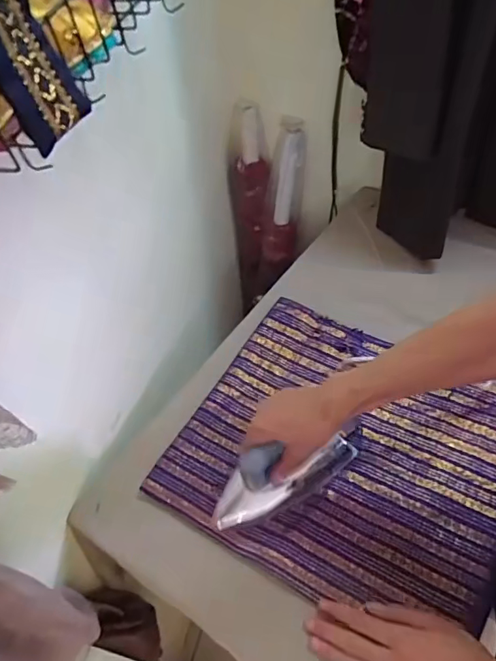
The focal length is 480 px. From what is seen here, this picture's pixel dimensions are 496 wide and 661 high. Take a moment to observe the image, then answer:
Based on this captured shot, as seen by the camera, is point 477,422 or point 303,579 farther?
point 477,422

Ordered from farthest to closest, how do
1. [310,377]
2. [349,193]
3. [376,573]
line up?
[349,193] → [310,377] → [376,573]

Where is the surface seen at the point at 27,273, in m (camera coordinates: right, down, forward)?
(-0.405, -0.104, 0.907)

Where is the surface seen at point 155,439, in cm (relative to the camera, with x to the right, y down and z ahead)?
(-13.6, 16.2, 70.3)

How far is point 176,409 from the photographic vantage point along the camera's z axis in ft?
2.424

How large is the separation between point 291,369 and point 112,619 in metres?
0.480

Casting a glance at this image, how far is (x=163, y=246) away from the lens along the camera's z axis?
0.911 metres

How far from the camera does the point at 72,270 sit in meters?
0.922

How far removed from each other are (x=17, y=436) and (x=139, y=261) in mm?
539

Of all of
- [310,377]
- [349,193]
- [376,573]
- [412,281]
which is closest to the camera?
[376,573]

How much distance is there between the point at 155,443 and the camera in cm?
69.8

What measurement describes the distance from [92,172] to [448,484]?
2.293 feet

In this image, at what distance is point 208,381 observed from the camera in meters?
0.776

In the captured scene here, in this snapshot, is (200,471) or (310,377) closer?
(200,471)

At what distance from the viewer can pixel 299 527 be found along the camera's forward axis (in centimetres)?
57.2

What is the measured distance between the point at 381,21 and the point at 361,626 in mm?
821

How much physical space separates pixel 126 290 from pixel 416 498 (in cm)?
65.5

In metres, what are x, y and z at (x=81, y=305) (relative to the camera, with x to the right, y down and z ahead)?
(-0.328, -0.048, 0.964)

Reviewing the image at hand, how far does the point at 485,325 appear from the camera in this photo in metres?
0.400

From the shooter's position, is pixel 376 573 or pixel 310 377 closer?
pixel 376 573

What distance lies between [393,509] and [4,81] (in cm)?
56.0

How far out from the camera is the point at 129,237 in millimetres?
892

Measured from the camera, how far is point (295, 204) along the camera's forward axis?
39.64 inches
